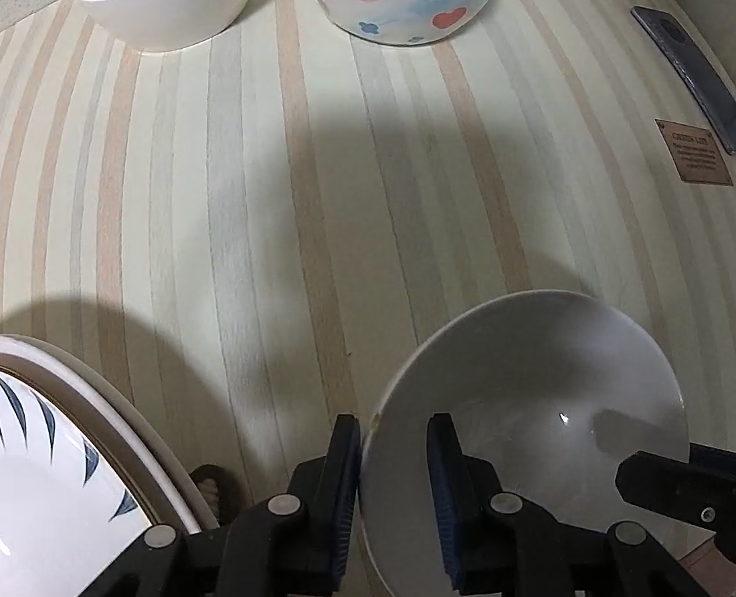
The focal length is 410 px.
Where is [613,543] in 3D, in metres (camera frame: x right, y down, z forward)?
(0.045, 0.045, 0.056)

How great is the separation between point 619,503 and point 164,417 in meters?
0.185

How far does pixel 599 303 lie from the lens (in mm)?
119

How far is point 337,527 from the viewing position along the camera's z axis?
0.072 metres

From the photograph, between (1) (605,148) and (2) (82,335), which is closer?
(2) (82,335)

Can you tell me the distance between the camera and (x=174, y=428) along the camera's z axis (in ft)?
0.498

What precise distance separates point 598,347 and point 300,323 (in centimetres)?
11.4

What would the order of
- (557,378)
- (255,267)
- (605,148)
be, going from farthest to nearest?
(605,148)
(255,267)
(557,378)

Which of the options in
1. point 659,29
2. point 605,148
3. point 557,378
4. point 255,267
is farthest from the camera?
point 659,29

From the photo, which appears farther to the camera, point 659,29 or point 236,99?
point 659,29

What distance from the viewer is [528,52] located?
8.23 inches

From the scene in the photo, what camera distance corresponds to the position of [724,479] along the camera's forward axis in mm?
74

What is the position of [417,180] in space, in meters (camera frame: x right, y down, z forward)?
(0.022, -0.054, 0.182)

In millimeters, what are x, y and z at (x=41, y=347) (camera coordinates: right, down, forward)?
(-122, 16, 117)

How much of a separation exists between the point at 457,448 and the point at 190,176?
0.530 ft

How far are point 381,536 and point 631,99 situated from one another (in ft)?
0.944

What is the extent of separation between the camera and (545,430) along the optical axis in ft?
0.492

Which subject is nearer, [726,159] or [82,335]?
[82,335]

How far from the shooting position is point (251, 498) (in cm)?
14.9

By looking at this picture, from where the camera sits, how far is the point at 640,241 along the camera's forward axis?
18.8 centimetres

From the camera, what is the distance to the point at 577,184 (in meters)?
0.191

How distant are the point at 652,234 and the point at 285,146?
0.200 m

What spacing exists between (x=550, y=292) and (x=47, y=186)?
24.4 cm
